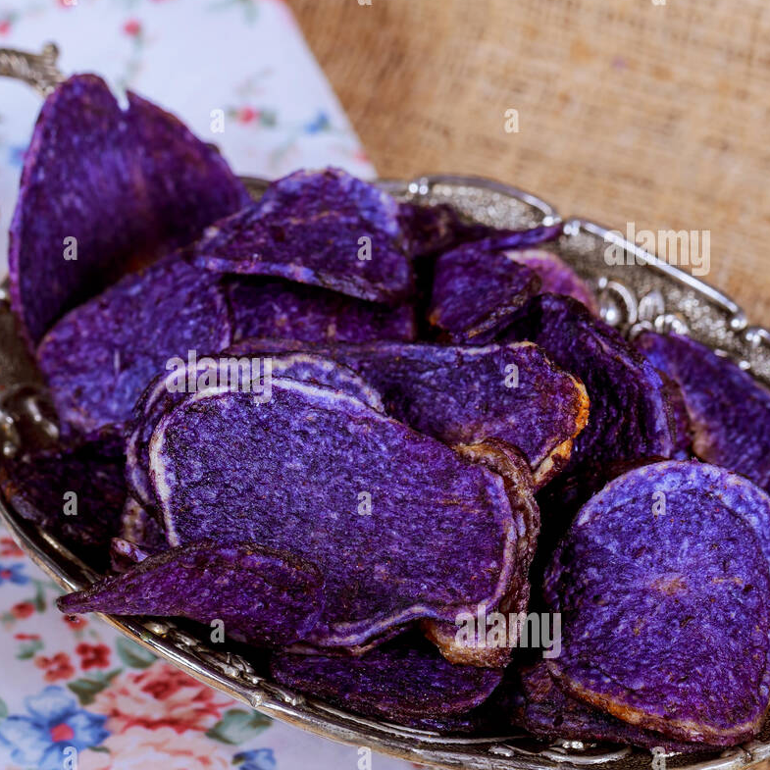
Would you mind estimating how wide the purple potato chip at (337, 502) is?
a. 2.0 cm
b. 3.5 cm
b. 3.5 cm
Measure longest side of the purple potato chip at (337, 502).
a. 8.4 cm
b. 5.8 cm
b. 5.8 cm
